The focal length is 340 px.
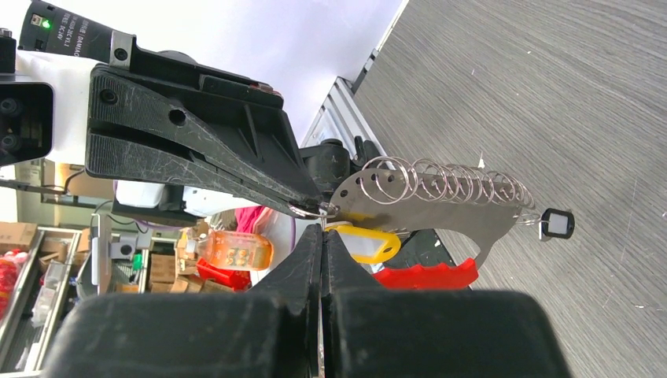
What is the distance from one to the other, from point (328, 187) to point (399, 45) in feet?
0.965

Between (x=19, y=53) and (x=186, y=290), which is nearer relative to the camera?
(x=19, y=53)

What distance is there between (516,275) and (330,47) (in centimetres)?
53.7

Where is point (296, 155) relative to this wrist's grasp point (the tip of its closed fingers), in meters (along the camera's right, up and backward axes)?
(-0.015, 0.039, -0.037)

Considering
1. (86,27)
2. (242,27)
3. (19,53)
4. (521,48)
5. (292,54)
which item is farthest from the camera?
(292,54)

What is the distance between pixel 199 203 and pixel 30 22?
33.2 cm

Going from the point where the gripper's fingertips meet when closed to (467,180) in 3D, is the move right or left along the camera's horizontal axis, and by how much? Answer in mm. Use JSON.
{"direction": "right", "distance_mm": 76}

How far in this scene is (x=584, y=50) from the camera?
31.5 centimetres

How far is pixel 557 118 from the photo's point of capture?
1.068 feet

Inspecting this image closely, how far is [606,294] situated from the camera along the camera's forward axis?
0.271m

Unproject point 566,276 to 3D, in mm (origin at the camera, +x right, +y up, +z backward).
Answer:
(209, -73, -297)

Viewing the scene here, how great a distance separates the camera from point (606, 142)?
0.944ft

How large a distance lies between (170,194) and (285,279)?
494 mm

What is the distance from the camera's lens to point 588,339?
0.276 meters

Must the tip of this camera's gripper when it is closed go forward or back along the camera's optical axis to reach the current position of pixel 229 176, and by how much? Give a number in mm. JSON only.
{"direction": "forward", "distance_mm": 19}

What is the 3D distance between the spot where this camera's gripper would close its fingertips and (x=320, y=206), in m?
0.019

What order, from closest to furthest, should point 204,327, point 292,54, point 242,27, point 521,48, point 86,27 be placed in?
1. point 204,327
2. point 86,27
3. point 521,48
4. point 242,27
5. point 292,54

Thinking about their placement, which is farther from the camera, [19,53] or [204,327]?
[19,53]

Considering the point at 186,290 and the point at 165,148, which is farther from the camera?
the point at 186,290

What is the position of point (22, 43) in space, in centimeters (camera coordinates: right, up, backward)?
(-18.1, 8.8, -19.9)

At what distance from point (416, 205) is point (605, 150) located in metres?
0.227

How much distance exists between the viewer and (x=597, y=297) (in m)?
0.275

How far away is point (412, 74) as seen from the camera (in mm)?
520

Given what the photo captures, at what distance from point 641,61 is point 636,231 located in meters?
0.139

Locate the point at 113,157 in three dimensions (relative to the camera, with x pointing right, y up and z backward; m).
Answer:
(-0.110, 0.018, -0.172)

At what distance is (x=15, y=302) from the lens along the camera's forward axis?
9.620 feet

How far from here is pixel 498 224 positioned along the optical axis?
0.656ft
